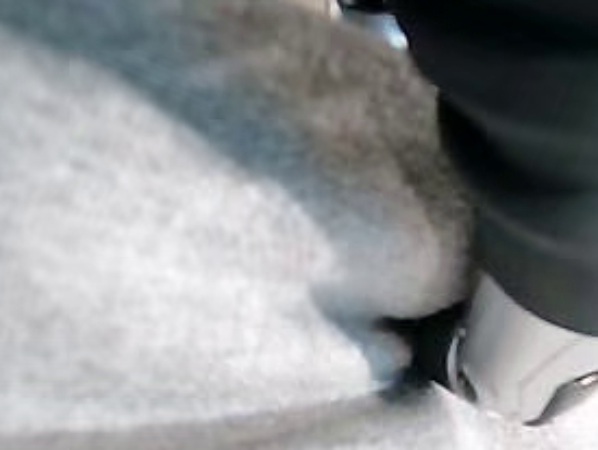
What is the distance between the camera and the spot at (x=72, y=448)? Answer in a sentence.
From the lens, the spot at (x=72, y=448) is about 8.7 cm away.
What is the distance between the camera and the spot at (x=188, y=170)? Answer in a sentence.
From the lens, the spot at (x=188, y=170) is about 8.4 cm away.
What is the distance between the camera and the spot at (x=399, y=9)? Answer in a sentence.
From the lens, the spot at (x=399, y=9) is about 7.3 cm away.
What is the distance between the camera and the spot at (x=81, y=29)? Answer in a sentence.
From the lens, the spot at (x=81, y=29) is about 8.5 cm away.
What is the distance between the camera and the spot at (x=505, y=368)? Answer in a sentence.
From the lens, the spot at (x=505, y=368) is about 9.1 cm away.
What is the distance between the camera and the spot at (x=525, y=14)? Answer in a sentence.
From the lens, the spot at (x=525, y=14) is about 6.2 cm away.
